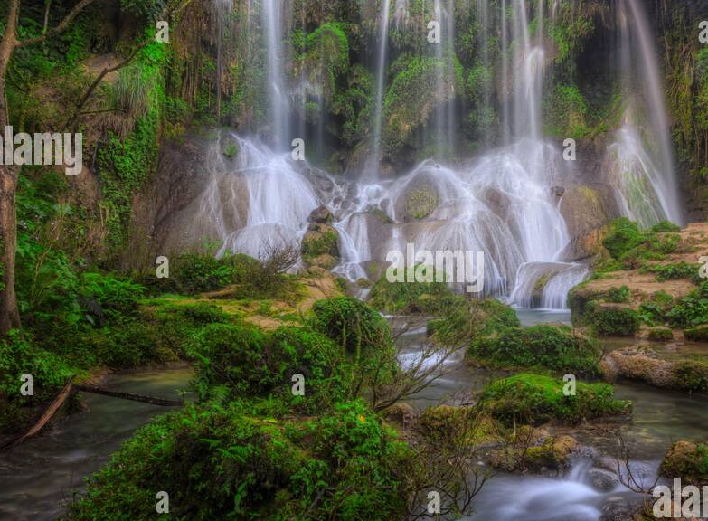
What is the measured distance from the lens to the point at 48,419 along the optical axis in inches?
226

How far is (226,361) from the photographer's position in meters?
4.95

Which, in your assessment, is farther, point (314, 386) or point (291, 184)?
point (291, 184)

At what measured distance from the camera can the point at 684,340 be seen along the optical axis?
9.25 meters

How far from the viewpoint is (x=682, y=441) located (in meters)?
3.97

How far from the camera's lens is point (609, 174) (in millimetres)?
20240

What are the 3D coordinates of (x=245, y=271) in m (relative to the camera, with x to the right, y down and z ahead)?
(-2.59, 0.37, 12.92)

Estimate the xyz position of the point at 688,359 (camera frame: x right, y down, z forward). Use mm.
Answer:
(6073, 1784, 7732)

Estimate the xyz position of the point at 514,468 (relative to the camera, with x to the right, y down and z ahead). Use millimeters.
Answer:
(1575, 2026, 4325)

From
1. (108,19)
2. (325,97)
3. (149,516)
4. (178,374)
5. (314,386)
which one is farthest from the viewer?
(325,97)

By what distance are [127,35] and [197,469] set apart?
20.1 metres

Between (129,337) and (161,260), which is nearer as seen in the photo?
(129,337)

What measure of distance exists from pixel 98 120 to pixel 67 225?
25.7 feet

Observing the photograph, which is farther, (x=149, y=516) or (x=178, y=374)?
(x=178, y=374)

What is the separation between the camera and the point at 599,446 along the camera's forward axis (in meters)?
4.70

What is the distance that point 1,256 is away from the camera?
5468mm

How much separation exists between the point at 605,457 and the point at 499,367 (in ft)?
10.6

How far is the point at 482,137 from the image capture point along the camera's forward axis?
23.8 meters

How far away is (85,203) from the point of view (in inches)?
605

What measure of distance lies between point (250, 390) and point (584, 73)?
24947mm

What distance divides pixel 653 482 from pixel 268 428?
341cm

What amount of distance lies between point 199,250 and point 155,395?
1056 cm

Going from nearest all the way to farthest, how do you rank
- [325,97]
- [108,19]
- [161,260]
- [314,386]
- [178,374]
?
[314,386]
[178,374]
[161,260]
[108,19]
[325,97]
